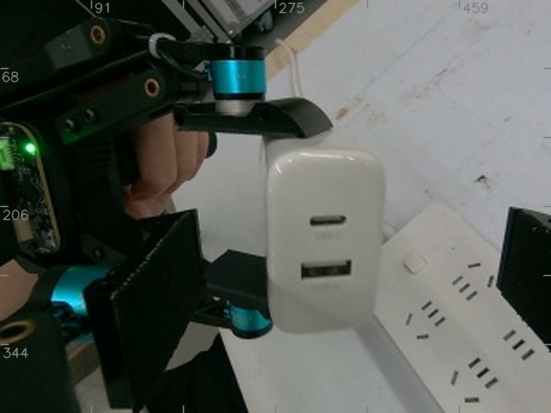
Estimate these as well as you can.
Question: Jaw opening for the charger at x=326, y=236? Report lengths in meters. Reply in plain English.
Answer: To grasp the charger at x=326, y=236, the gripper must open about 0.027 m.

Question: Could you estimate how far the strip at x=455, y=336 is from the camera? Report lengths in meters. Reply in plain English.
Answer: Measured from the camera, the strip at x=455, y=336 is 0.222 m away.

